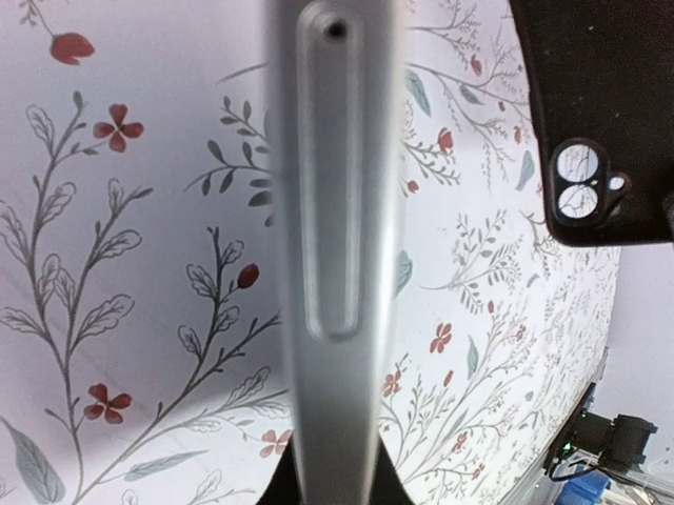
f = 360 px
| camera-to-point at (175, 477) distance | 95 mm |
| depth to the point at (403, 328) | 149 mm |
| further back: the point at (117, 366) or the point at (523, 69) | The point at (523, 69) |
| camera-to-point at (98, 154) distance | 74 mm |
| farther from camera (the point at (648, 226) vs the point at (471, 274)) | The point at (471, 274) |
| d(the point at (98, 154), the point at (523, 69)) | 237 mm |
